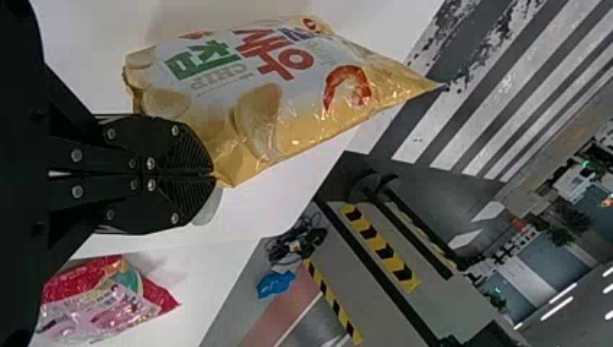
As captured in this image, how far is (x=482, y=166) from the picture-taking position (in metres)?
3.982

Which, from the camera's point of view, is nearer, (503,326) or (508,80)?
(503,326)

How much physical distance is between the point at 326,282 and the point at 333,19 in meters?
2.412

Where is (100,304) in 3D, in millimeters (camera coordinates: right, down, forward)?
(-337, 211, 497)

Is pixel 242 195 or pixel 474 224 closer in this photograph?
pixel 242 195

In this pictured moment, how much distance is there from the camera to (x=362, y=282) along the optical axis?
92.72 inches

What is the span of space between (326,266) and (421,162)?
49.21 inches

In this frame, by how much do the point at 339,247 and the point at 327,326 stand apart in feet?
10.291

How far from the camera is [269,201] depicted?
0.596 metres

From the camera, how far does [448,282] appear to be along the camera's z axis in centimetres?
237.8

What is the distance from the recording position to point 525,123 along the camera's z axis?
379.7cm

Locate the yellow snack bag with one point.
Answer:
(252,78)

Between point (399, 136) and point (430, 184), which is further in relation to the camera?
point (430, 184)

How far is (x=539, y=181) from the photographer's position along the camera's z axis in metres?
6.147

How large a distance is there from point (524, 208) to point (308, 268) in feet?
15.682

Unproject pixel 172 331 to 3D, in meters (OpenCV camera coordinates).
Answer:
(-0.370, 0.426, 0.831)

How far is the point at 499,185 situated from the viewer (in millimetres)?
5334

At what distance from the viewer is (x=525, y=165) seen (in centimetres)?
547.8
